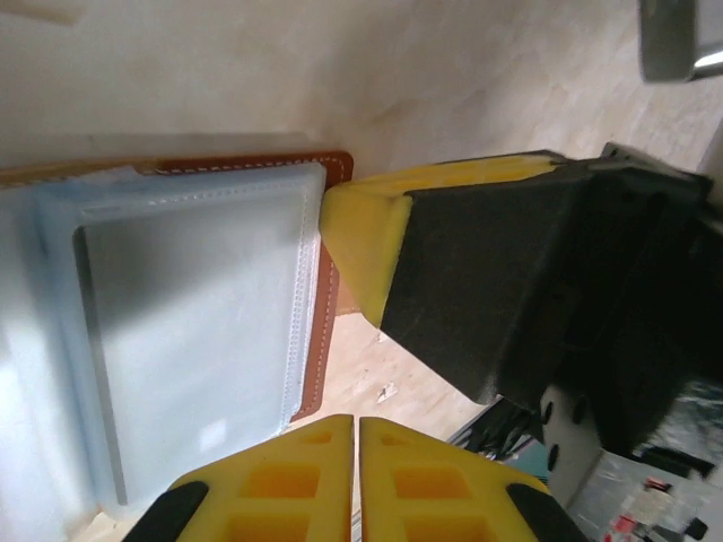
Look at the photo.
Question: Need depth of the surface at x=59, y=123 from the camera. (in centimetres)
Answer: 8.4 cm

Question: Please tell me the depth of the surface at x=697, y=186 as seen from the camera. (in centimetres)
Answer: 8.7 cm

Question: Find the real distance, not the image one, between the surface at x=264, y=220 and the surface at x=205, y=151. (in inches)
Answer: 0.8 in

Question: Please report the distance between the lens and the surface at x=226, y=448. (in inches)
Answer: 5.6 in

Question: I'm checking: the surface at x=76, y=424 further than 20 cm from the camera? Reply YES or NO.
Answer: NO

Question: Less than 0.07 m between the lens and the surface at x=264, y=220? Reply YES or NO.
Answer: NO

